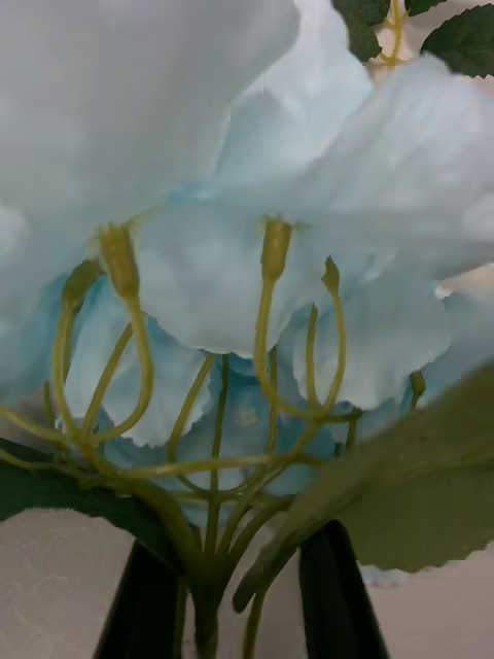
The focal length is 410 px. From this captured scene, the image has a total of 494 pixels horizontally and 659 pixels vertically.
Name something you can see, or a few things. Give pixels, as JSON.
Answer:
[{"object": "blue flower", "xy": [256, 237]}]

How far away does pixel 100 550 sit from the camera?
0.121m

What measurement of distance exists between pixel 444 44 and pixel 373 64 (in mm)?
27

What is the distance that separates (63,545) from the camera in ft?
0.398

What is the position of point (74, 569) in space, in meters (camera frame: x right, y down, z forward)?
(-0.051, 0.072, 0.120)

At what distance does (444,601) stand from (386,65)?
7.64 inches

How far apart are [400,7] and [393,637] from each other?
232 mm

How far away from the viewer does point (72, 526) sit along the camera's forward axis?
12.3 cm

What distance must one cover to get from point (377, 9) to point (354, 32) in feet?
0.058

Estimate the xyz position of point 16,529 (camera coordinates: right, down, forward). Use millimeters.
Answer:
(-69, 61, 122)

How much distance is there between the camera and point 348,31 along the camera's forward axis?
0.156 meters

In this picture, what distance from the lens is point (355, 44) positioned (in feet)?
0.503

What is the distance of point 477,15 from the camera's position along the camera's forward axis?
5.45 inches

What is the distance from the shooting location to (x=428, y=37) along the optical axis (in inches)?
5.84

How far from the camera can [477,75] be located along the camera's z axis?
0.135m
